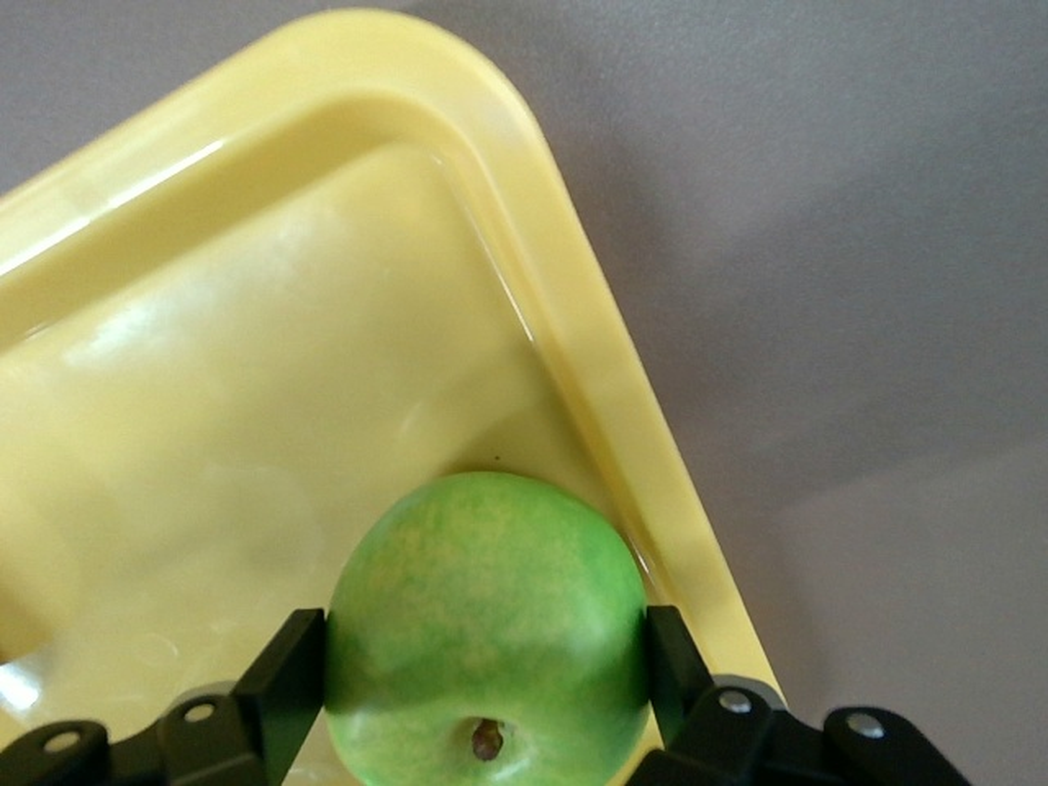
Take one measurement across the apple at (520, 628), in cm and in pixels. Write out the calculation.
Actual span ≈ 7.1 cm
Endpoints: (328, 628), (644, 628)
Span in the image = 644 − 328 = 316 px
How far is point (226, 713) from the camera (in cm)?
10.8
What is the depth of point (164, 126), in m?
0.120
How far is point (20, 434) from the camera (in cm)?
18.6
